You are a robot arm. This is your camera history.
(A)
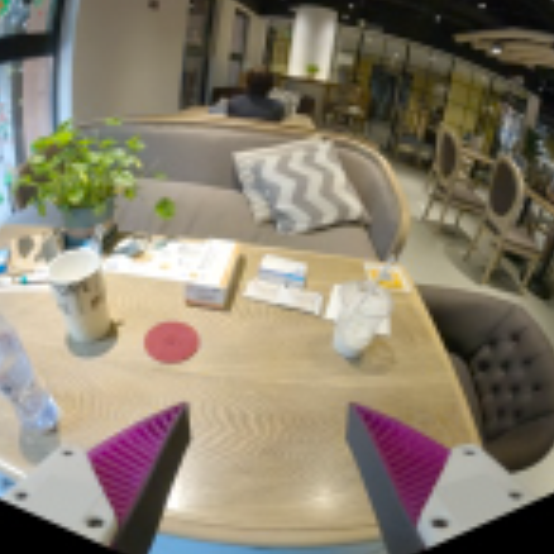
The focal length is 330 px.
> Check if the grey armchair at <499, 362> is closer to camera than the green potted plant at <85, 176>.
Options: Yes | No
No
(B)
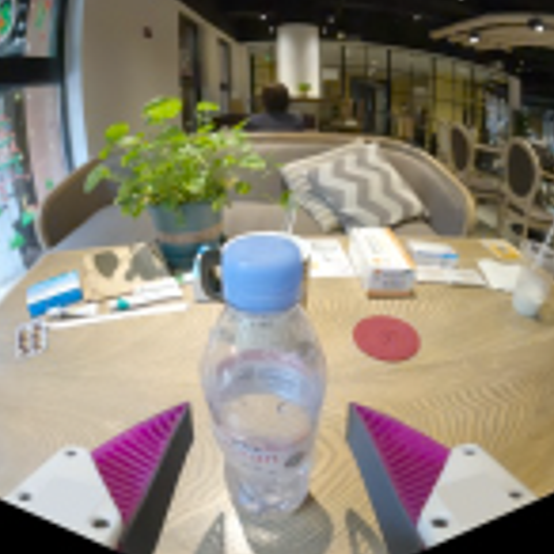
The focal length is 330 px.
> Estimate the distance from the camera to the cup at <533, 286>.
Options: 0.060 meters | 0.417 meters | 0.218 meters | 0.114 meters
0.417 meters
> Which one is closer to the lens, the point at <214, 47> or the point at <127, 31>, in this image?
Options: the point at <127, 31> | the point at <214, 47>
the point at <127, 31>
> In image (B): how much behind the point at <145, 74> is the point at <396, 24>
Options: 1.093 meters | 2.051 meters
2.051 meters
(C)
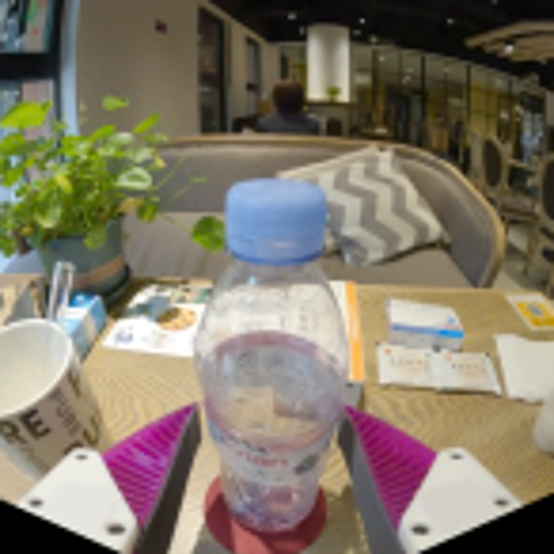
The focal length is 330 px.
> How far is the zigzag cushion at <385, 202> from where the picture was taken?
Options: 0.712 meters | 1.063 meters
1.063 meters
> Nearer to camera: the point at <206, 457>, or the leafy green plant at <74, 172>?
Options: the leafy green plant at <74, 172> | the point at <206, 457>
the point at <206, 457>
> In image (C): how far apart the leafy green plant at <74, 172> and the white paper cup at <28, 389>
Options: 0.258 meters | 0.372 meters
0.258 meters
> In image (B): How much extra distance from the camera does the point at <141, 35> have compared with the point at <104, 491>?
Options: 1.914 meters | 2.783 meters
1.914 meters
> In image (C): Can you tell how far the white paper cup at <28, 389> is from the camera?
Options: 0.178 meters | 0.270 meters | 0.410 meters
0.178 meters
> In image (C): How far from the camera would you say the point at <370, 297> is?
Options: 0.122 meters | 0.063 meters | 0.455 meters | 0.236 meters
0.455 meters
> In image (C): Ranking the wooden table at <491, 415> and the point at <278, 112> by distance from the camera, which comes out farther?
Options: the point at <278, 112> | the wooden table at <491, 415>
the point at <278, 112>
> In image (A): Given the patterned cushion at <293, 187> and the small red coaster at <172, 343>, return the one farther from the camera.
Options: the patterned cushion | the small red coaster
the patterned cushion
